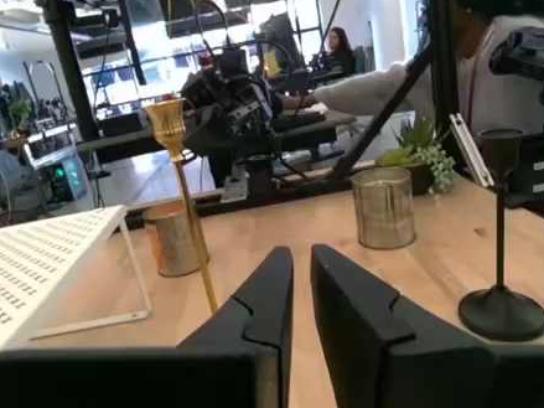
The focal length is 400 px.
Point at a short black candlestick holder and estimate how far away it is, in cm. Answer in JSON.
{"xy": [501, 314], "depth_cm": 35.3}
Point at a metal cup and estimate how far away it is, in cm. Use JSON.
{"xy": [383, 184], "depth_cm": 49.7}
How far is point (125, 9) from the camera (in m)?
0.975
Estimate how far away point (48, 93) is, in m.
4.669
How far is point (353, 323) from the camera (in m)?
0.071
